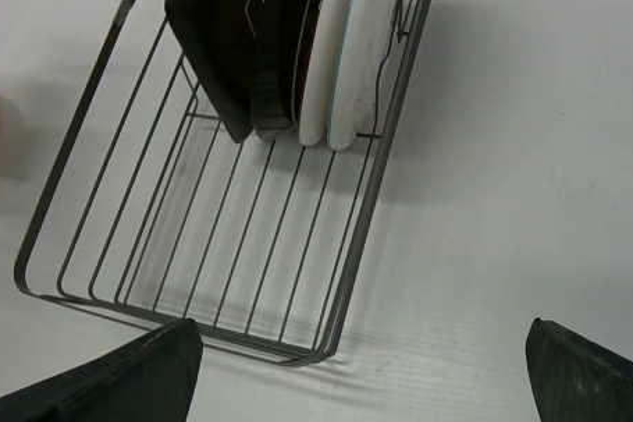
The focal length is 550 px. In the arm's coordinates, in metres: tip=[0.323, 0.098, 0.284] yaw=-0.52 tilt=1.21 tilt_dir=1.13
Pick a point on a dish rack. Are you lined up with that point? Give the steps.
Dish rack: at (248, 339)
Going straight down, the gripper lands at: (444, 407)
Error right in the image ≈ -0.143 m
Error up in the image ≈ 0.050 m
Image right, in the arm's axes = (cos(yaw), sin(yaw)) = (cos(-0.52), sin(-0.52)) = (0.868, -0.497)
Image up, in the arm's axes = (-sin(yaw), cos(yaw)) = (0.497, 0.868)
Move = error right * image right + error up * image up = -0.143 * (0.868, -0.497) + 0.050 * (0.497, 0.868) = (-0.099, 0.114) m
Goal = tip + move = (0.323, 0.098) + (-0.099, 0.114) = (0.224, 0.212) m
Distance to move = sqrt((-0.099)^2 + 0.114^2) = 0.151 m
Lined up (within 0.02 m)? 0.151 >= 0.02, so no
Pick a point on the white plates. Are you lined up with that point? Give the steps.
White plates: at (362, 4)
Going straight down, the gripper lands at: (444, 407)
Error right in the image ≈ -0.021 m
Error up in the image ≈ 0.214 m
Image right, in the arm's axes = (cos(yaw), sin(yaw)) = (cos(-0.52), sin(-0.52)) = (0.868, -0.497)
Image up, in the arm's axes = (-sin(yaw), cos(yaw)) = (0.497, 0.868)
Move = error right * image right + error up * image up = -0.021 * (0.868, -0.497) + 0.214 * (0.497, 0.868) = (0.088, 0.196) m
Goal = tip + move = (0.323, 0.098) + (0.088, 0.196) = (0.411, 0.294) m
Distance to move = sqrt(0.088^2 + 0.196^2) = 0.215 m
Lined up (within 0.02 m)? 0.215 >= 0.02, so no
